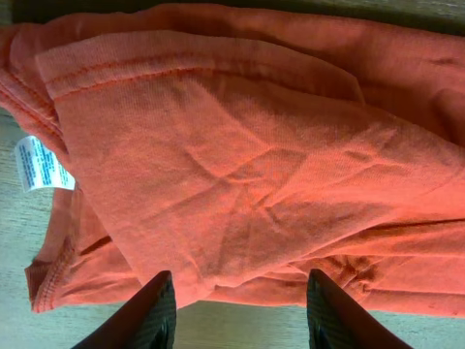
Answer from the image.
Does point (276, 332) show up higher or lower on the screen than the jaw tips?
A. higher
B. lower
B
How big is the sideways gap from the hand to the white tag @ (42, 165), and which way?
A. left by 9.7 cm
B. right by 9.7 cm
A
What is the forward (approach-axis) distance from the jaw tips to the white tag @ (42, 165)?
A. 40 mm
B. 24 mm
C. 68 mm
C
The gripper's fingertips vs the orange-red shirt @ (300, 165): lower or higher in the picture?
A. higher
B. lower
B
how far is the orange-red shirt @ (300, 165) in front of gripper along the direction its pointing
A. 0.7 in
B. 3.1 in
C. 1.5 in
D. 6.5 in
C
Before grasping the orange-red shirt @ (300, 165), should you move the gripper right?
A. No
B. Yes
B
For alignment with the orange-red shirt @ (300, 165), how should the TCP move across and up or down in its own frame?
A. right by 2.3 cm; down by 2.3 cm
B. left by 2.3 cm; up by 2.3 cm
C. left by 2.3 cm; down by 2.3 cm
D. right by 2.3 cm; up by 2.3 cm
D
